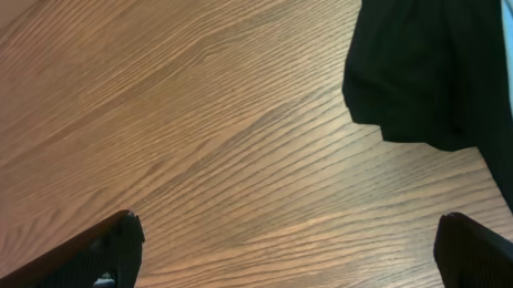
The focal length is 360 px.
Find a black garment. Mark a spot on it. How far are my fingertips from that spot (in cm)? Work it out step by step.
Where the fingertips would meet: pixel (287, 231), depth ≈ 9.5 cm
Black garment: pixel (426, 82), depth ≈ 30.5 cm
Ahead = object depth - fingertip depth = 30.5 - 9.5 = 21.0 cm
Right of the fingertips ≈ 11.7 cm
Down from the fingertips ≈ -4.9 cm
Distance = √(ahead² + right² + down²) = √(21.0² + 11.7² + (-4.9)²) = 24.5 cm
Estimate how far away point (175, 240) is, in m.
0.426
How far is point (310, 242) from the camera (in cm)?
37.2
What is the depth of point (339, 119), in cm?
35.1
